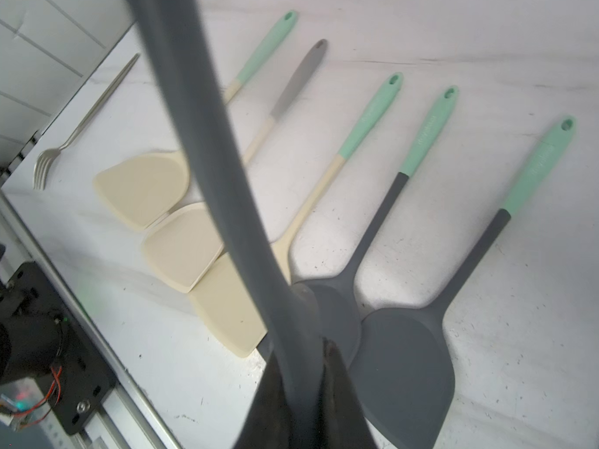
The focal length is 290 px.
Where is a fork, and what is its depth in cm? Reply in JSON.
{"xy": [49, 155], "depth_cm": 41.4}
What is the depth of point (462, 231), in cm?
28.5
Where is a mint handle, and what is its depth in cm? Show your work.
Position in the image: (380, 102)
Endpoints: (341, 156), (401, 73)
Apparent size = √((401 - 341)² + (156 - 73)²) = 102 px
Real size ≈ 11.1 cm
Depth = focal length · real size / apparent size = 290 · 11.1 / 102 = 31.6 cm
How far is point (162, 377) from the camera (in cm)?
31.8
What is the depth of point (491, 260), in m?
0.275
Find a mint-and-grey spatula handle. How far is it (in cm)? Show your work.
Position in the image: (549, 151)
Endpoints: (435, 315), (572, 117)
Apparent size = √((572 - 435)² + (315 - 117)²) = 241 px
Real size ≈ 22.4 cm
Depth = focal length · real size / apparent size = 290 · 22.4 / 241 = 27.0 cm
